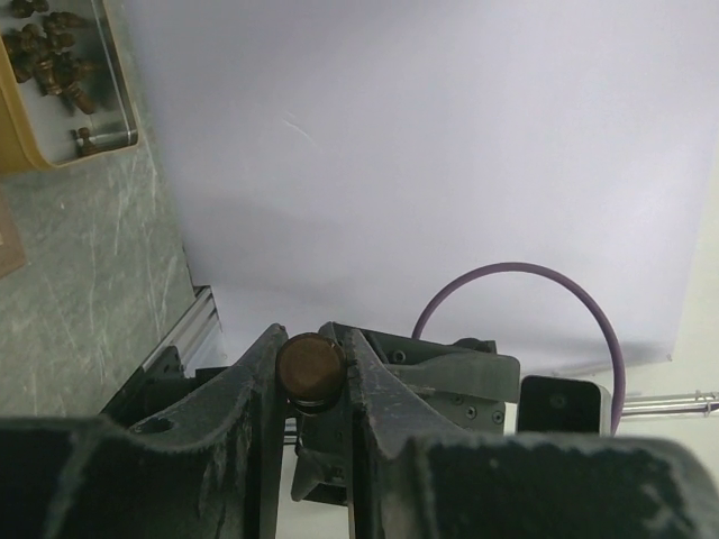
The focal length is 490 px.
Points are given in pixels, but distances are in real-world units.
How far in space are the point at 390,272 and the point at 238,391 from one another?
746 millimetres

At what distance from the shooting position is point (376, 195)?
785 millimetres

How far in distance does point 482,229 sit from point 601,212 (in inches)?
7.86

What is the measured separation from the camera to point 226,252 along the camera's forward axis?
0.825 meters

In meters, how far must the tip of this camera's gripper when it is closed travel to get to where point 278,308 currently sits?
0.724

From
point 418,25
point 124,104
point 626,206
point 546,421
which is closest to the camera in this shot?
point 546,421

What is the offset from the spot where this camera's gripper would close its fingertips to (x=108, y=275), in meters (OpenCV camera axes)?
(-0.274, -0.011, 0.390)

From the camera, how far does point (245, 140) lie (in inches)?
29.86

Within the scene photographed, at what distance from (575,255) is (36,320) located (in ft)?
2.579

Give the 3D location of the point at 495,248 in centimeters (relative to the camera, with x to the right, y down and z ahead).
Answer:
(22.7, -3.4, 82.1)

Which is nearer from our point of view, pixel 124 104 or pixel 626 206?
pixel 124 104

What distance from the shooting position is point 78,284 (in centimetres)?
48.4

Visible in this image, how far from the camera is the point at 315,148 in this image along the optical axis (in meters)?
0.761

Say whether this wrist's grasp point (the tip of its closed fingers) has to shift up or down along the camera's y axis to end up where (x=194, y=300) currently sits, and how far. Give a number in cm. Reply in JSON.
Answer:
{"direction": "down", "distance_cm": 3.2}

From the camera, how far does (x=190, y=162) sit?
77.1 cm

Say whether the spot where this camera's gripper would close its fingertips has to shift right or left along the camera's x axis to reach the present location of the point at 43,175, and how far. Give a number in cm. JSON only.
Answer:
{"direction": "left", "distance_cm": 29.1}

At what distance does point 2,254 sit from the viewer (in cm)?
35.8

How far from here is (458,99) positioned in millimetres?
734

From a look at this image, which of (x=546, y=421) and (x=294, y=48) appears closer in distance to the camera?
(x=546, y=421)

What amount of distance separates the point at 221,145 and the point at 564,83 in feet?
1.732

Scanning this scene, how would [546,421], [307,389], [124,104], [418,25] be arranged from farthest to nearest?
[418,25]
[124,104]
[546,421]
[307,389]

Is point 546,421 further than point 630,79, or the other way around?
point 630,79

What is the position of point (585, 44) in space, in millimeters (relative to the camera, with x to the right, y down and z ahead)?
(325, -324, 710)

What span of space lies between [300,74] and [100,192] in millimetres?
343

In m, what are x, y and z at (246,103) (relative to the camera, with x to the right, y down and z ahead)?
(-0.174, -0.255, 0.739)

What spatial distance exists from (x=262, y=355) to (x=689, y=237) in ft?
3.123

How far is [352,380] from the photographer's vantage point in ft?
0.321
